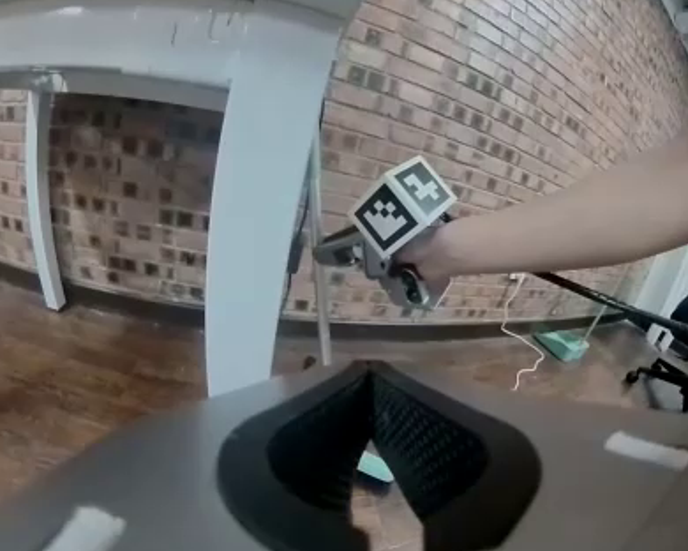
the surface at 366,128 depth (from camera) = 658 mm
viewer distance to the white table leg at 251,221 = 152 mm
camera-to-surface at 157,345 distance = 752 mm
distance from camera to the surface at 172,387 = 649 mm
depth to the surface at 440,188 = 240 mm
